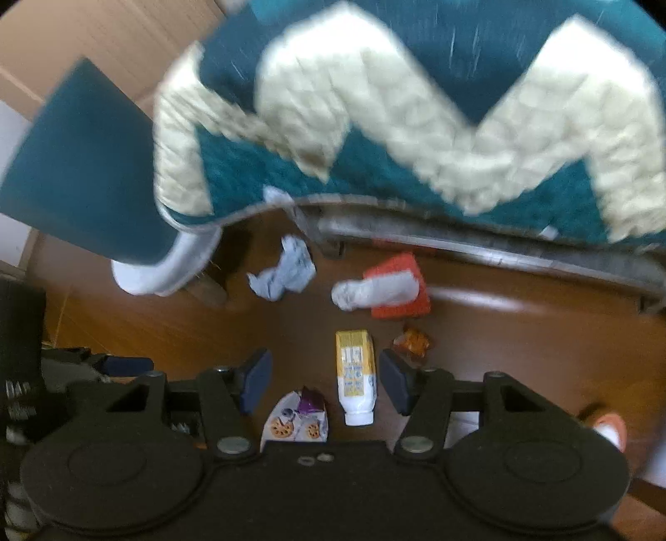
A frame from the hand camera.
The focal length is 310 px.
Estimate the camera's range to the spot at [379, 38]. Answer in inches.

4.8 inches.

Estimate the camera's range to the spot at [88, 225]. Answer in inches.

12.6 inches.

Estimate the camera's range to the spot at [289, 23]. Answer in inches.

6.1 inches.

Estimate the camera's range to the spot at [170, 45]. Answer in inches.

20.2 inches.

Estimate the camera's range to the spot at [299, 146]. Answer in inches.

8.8 inches.

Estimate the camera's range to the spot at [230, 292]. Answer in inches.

23.8 inches.

